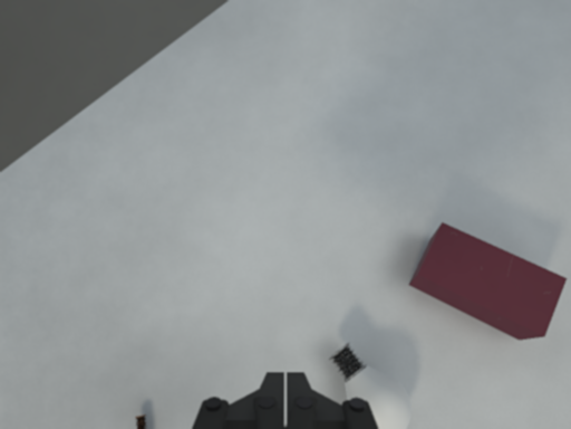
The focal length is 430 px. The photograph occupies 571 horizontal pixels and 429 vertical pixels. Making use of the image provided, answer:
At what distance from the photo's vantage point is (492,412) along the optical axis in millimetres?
213

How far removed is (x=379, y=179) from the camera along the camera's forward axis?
0.26 metres

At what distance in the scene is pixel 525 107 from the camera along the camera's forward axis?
0.866 ft

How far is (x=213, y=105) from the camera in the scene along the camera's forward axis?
29.1 centimetres

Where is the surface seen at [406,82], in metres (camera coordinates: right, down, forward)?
(0.078, -0.086, 0.280)

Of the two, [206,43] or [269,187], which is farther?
[206,43]

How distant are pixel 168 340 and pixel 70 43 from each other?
121.5cm

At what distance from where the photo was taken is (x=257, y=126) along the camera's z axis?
28.2 cm

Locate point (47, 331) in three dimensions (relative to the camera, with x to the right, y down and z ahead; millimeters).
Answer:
(-140, 68, 253)

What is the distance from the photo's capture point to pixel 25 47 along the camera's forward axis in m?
1.21

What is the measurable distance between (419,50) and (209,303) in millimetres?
211

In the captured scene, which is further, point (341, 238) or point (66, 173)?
point (66, 173)

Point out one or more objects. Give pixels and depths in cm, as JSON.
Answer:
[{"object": "block", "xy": [489, 283], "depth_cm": 20.4}, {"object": "bulb", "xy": [374, 390], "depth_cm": 19.8}]

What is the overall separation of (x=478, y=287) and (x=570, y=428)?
8.1 cm

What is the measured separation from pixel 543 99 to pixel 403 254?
0.432 ft

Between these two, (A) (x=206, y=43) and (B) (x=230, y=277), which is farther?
(A) (x=206, y=43)

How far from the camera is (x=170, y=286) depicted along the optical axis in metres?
0.25

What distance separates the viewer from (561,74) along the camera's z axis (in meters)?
0.27
